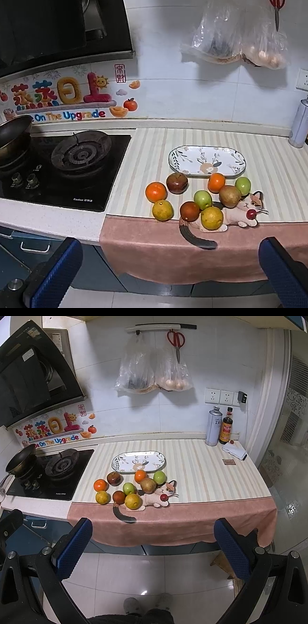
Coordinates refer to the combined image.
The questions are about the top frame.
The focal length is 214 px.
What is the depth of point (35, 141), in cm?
90.8
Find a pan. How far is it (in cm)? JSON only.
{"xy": [3, 135], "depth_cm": 79.3}
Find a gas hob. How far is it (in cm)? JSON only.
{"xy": [53, 168], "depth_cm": 75.5}
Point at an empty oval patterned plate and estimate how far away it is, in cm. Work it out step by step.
Position in the image: (207, 161)
Endpoints: (168, 160), (246, 164)
Size in the image = sqrt((246 - 168)**2 + (164 - 160)**2) = 78 px
True size ~ 28.2 cm
Depth = focal length * true size / size in the image = 214 * 28.2 / 78 = 77.4 cm
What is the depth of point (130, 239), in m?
0.556
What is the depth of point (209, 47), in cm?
57.2
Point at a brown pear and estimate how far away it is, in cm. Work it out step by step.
Position in the image: (229, 196)
Endpoints: (225, 207), (234, 185)
Size in the image = sqrt((234 - 225)**2 + (207 - 185)**2) = 24 px
True size ~ 6.7 cm
Depth = focal length * true size / size in the image = 214 * 6.7 / 24 = 59.7 cm
